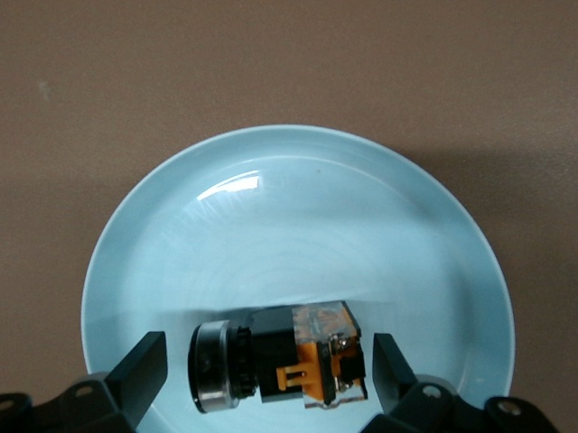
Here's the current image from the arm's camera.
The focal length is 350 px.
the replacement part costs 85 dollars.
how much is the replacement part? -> it costs 85 dollars.
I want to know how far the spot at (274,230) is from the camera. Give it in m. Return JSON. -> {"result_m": 0.156}
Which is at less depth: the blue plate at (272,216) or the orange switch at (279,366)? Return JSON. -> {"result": "orange switch"}
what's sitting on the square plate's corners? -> nothing, the plate is round
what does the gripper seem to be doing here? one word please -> grasping
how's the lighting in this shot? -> fairly dim, with a small bright reflection
